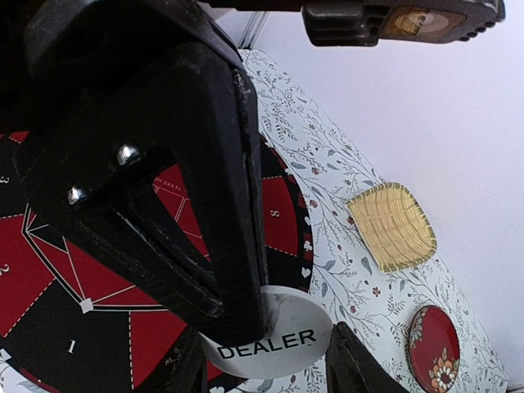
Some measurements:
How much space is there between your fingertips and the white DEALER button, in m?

0.008 meters

